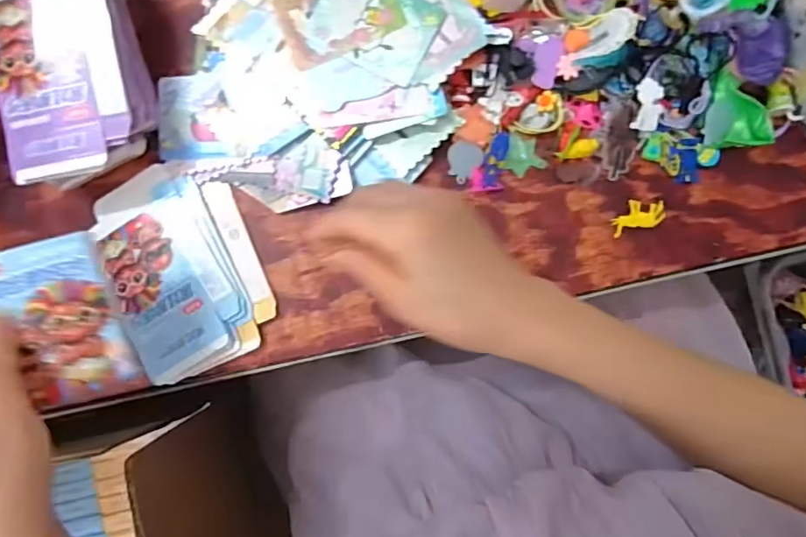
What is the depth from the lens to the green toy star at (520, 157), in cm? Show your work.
Edges: (498, 164), (547, 164)
Physical size parallel to the image plane ≈ 3.6 cm
Size in pixels = 547 - 498 = 49 px
Focal length ≈ 540 px
Distance from the camera = focal length × physical size / size in pixels = 540 × 3.6 / 49 = 39.7 cm
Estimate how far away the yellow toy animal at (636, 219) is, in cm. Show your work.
Edges: (612, 223), (665, 209)
Physical size parallel to the image plane ≈ 4.1 cm
Size in pixels = √((665 - 612)² + (223 - 209)²) = 55 px
Distance from the camera = focal length × physical size / size in pixels = 540 × 4.1 / 55 = 40.3 cm
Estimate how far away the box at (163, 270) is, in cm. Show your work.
Edges: (142, 203), (199, 373)
Physical size parallel to the image plane ≈ 13.4 cm
Size in pixels = √((199 - 142)² + (373 - 203)²) = 179 px
Distance from the camera = focal length × physical size / size in pixels = 540 × 13.4 / 179 = 40.4 cm
